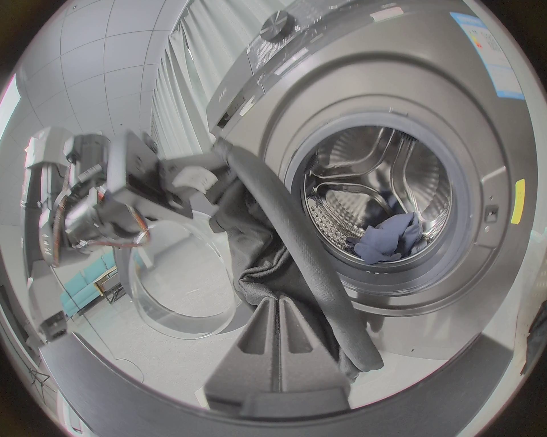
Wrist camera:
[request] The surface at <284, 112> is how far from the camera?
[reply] Estimated at 214 mm.
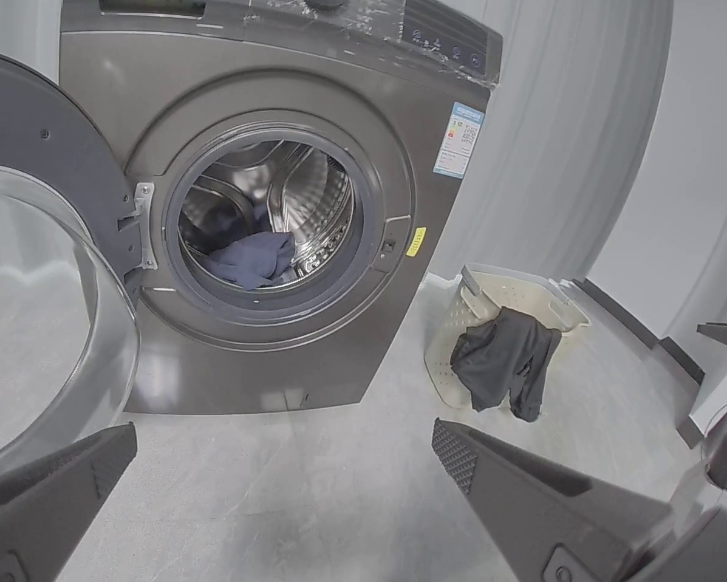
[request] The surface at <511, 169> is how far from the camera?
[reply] Estimated at 1398 mm.
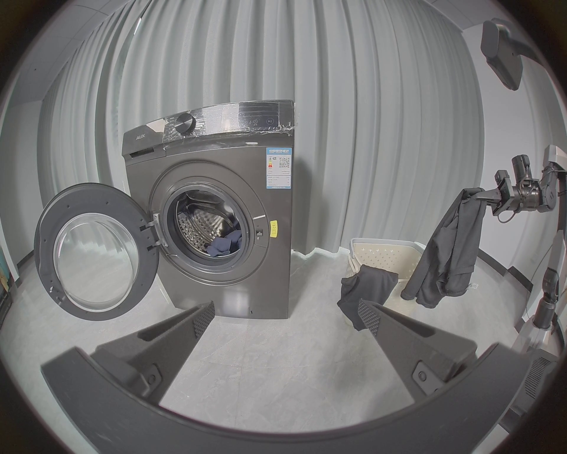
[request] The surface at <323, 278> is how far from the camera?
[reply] Estimated at 935 mm.
